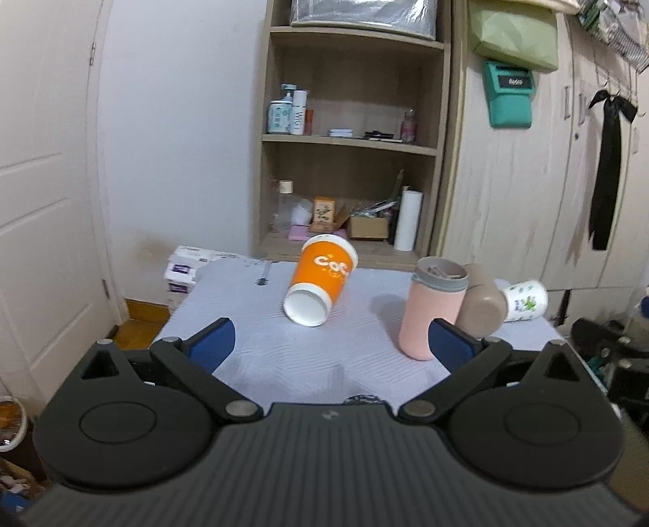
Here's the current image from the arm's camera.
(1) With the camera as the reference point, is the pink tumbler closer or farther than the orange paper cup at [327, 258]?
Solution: Closer.
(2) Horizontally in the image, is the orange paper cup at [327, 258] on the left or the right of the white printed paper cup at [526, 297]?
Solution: Left.
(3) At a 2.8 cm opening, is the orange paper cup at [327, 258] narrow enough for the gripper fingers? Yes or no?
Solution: No.
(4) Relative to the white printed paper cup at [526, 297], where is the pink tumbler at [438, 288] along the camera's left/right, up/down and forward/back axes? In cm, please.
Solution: Left: 19.8 cm, then up: 3.5 cm, then back: 10.4 cm.
